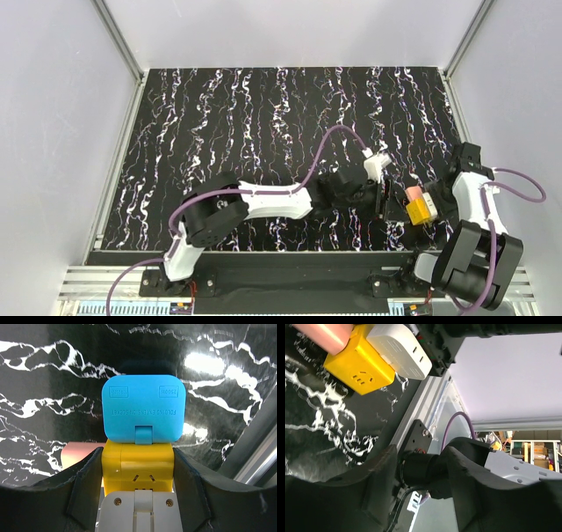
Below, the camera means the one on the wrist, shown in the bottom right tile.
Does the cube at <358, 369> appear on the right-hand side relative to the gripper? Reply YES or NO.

NO

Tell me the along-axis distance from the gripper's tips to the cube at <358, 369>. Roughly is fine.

9 centimeters forward.

